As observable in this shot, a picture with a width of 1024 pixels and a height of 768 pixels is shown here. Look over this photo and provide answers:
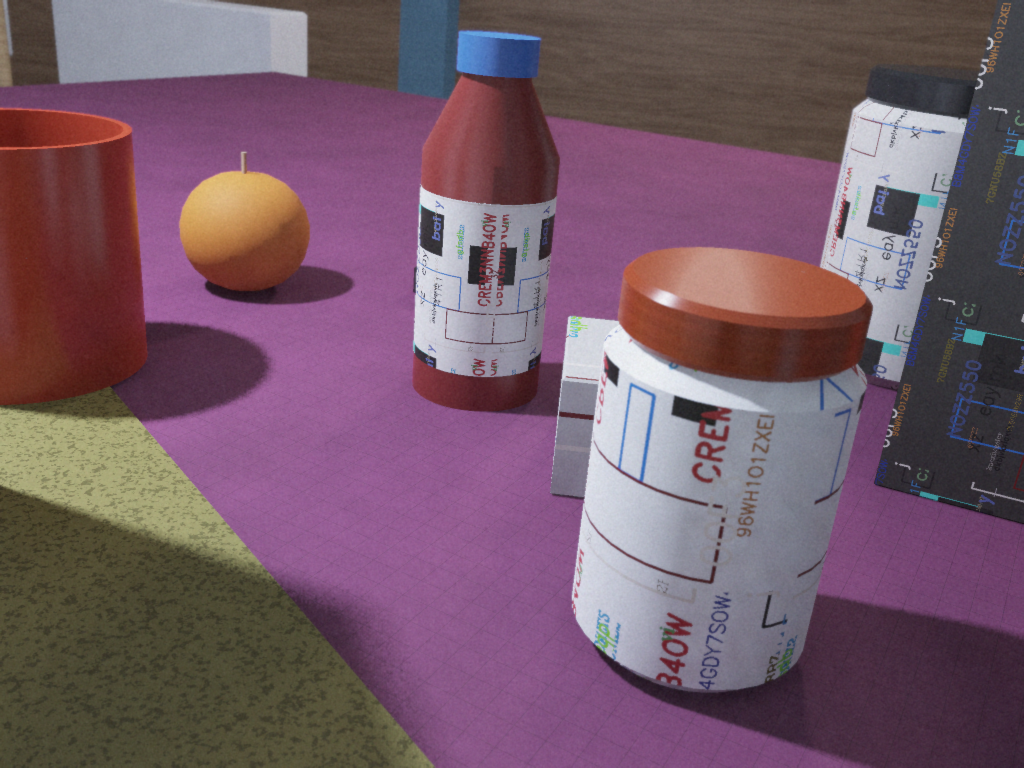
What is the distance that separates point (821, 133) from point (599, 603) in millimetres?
2906

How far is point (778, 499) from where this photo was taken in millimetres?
216

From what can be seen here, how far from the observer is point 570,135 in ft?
3.504

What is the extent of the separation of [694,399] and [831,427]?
0.032 meters

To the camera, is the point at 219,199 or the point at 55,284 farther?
the point at 219,199

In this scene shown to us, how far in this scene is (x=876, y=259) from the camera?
42.9 centimetres

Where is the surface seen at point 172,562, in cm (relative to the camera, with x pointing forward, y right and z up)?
(27.4, -9.5, -5.0)

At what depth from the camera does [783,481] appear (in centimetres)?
21.5

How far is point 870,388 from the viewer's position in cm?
44.4

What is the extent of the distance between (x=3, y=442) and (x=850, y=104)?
2.895 meters

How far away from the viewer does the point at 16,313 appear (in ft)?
1.128

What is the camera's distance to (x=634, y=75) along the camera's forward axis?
2.928 metres

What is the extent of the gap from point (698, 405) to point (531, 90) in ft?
0.621

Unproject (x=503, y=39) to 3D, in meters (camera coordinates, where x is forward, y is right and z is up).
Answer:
(0.343, -0.003, 0.121)

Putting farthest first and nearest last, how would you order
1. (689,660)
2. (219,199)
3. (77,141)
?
(219,199)
(77,141)
(689,660)

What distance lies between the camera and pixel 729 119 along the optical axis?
292.4cm

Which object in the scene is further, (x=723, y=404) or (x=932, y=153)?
(x=932, y=153)

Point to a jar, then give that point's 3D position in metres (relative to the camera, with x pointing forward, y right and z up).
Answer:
(717, 463), at (0.213, 0.045, -0.017)
